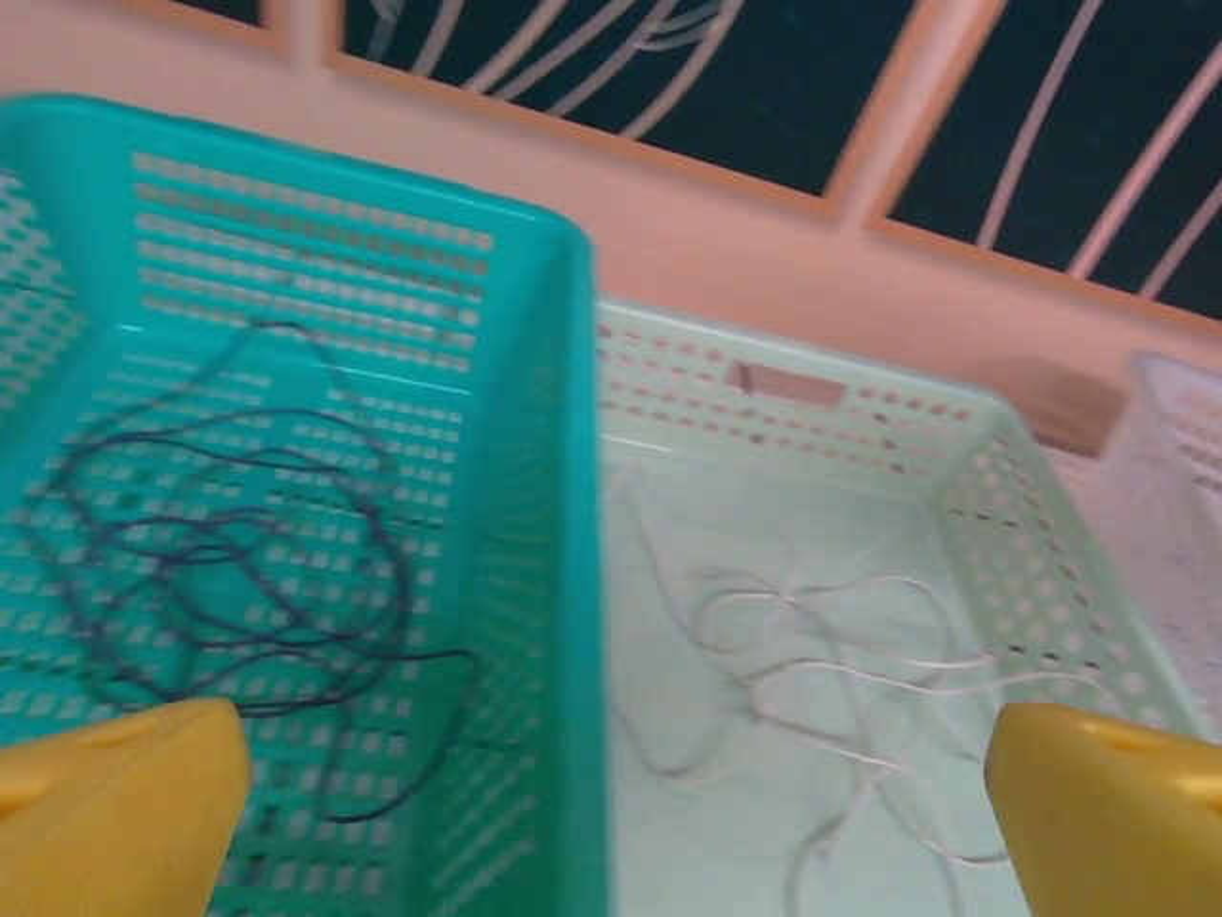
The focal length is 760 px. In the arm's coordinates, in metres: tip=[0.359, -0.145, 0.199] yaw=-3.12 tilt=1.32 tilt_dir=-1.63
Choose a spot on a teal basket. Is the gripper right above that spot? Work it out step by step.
Teal basket: at (155, 234)
Going straight down, the gripper lands: below the image
Offset right in the image ≈ -0.191 m
Offset up in the image ≈ 0.295 m
Image right, in the arm's axes = (cos(yaw), sin(yaw)) = (cos(-3.12), sin(-3.12)) = (-1.000, -0.022)
Image up, in the arm's axes = (-sin(yaw), cos(yaw)) = (0.022, -1.000)
Move = offset right × image right + offset up × image up = -0.191 × (-1.000, -0.022) + 0.295 × (0.022, -1.000) = (0.197, -0.291) m
New position = tip + move = (0.359, -0.145) + (0.197, -0.291) = (0.556, -0.436) m
Distance to move = √(0.197² + (-0.291)²) = 0.351 m
Lined up (within 0.02 m)? 0.351 ≥ 0.02, so no
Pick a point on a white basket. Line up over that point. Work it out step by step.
White basket: at (1152, 505)
Going straight down, the gripper lands: below the image
Offset right in the image ≈ 0.323 m
Offset up in the image ≈ 0.230 m
Image right, in the arm's axes = (cos(yaw), sin(yaw)) = (cos(-3.12), sin(-3.12)) = (-1.000, -0.022)
Image up, in the arm's axes = (-sin(yaw), cos(yaw)) = (0.022, -1.000)
Move = offset right × image right + offset up × image up = 0.323 × (-1.000, -0.022) + 0.230 × (0.022, -1.000) = (-0.318, -0.237) m
New position = tip + move = (0.359, -0.145) + (-0.318, -0.237) = (0.041, -0.382) m
Distance to move = √((-0.318)² + (-0.237)²) = 0.397 m
Lined up before the move (within 0.02 m)? 0.397 ≥ 0.02, so no
